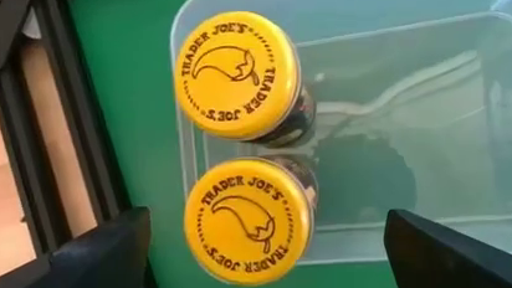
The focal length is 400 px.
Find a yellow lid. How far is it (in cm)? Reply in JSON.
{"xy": [237, 81], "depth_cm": 15.4}
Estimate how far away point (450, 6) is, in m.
0.23
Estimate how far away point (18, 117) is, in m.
0.29
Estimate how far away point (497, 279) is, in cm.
6.8
